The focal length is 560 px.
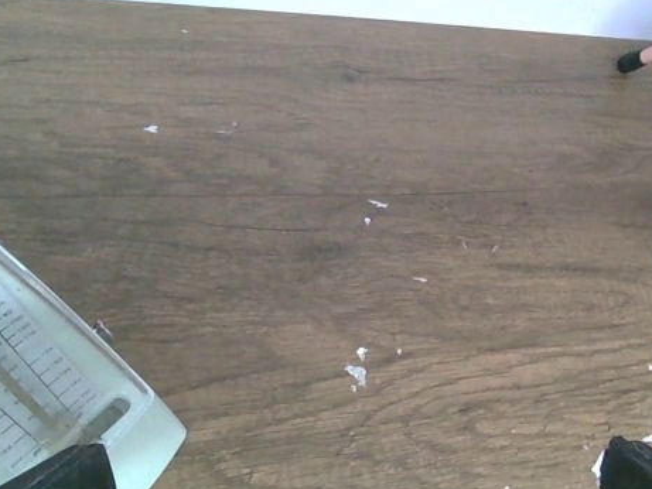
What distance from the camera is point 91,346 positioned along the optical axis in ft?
0.709

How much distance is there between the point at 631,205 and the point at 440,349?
235 millimetres

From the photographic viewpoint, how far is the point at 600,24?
597 mm

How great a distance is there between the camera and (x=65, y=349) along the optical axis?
0.682 ft

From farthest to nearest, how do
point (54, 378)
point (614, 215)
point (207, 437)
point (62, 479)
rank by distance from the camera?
point (614, 215)
point (207, 437)
point (54, 378)
point (62, 479)

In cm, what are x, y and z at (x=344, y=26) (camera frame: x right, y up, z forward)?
(1.9, 21.3, 55.2)

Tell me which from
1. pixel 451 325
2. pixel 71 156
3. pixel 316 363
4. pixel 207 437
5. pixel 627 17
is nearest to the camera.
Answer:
pixel 207 437

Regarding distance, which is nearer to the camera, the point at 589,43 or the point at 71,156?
the point at 71,156

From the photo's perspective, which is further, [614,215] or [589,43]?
[589,43]

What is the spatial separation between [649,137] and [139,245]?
0.467m

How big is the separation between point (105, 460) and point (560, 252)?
396 millimetres

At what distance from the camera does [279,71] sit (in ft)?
1.638

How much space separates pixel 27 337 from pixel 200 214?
215 mm

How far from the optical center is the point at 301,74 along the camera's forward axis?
1.643 feet

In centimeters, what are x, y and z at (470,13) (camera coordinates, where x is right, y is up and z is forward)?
(14.8, 23.7, 57.1)

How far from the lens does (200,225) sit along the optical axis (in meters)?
0.395

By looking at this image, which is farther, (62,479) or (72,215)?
(72,215)

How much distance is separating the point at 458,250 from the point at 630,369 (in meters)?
0.145

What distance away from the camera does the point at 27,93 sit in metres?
0.445

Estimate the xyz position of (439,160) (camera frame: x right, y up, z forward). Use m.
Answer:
(0.095, 0.070, 0.462)

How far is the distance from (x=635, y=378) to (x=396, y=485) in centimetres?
18.9

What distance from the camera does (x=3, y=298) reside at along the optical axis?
17.5 cm

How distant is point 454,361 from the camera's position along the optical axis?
0.358m
